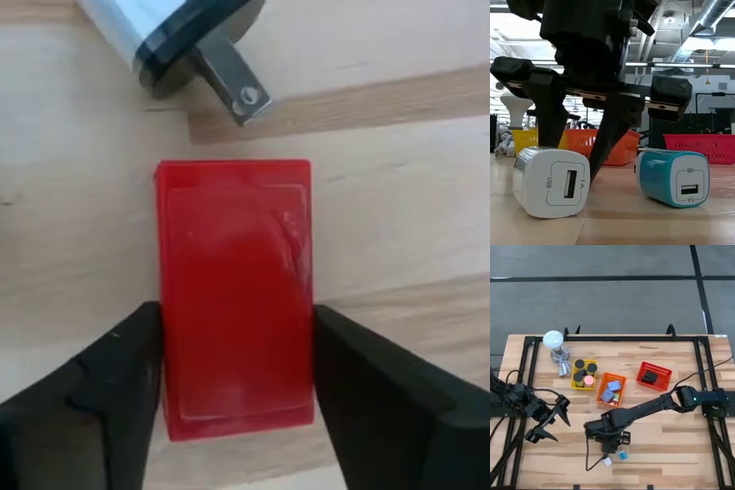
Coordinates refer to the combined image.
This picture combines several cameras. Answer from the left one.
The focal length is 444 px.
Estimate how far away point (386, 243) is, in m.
0.116
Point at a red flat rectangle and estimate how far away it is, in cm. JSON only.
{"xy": [235, 274], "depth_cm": 9.6}
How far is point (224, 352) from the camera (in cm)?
9.7
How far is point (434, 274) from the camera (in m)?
0.118
